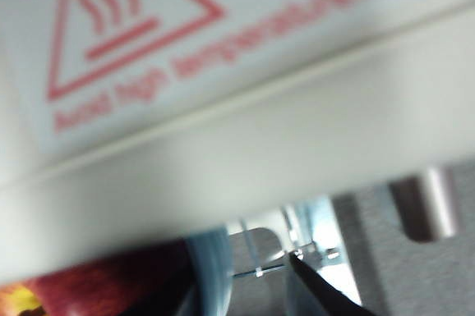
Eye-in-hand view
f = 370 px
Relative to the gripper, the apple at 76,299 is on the left.
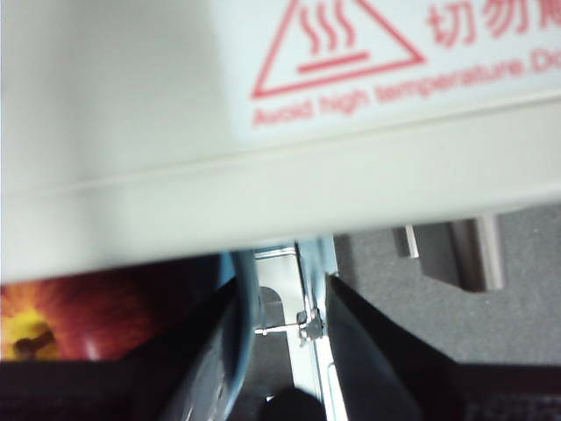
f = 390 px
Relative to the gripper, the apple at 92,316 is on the left.
